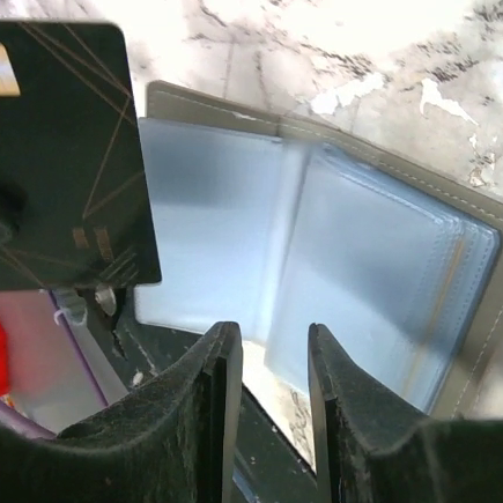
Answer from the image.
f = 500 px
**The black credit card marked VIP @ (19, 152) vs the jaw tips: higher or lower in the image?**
Higher.

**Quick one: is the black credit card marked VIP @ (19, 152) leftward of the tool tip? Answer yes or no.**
Yes.

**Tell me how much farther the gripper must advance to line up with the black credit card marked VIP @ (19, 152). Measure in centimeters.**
1.5 centimeters.

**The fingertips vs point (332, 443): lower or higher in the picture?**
Higher.

